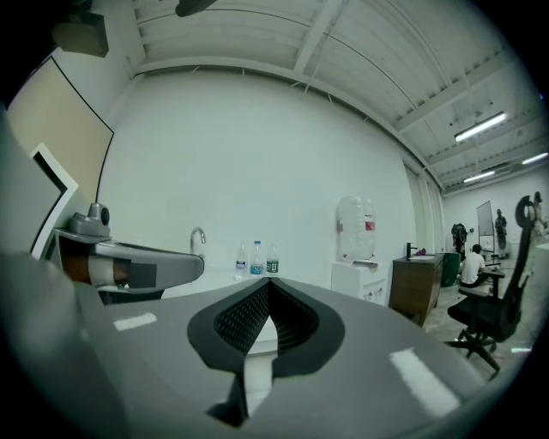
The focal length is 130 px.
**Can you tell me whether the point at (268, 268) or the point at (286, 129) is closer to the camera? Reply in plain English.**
Weighing the point at (268, 268) against the point at (286, 129) for camera distance, the nearer is the point at (268, 268).

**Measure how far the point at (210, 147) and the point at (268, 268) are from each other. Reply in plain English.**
Taking depth into account, the point at (210, 147) and the point at (268, 268) are 85.4 cm apart.

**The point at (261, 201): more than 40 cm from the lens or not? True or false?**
True.

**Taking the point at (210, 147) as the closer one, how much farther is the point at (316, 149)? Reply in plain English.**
Compared with the point at (210, 147), the point at (316, 149) is farther from the lens by 26.0 cm.

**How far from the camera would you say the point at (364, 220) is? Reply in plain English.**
The distance from the camera to the point at (364, 220) comes out to 76.2 cm.

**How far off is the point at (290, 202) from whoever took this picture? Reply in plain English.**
Relative to the camera, the point at (290, 202) sits at a depth of 87.3 cm.

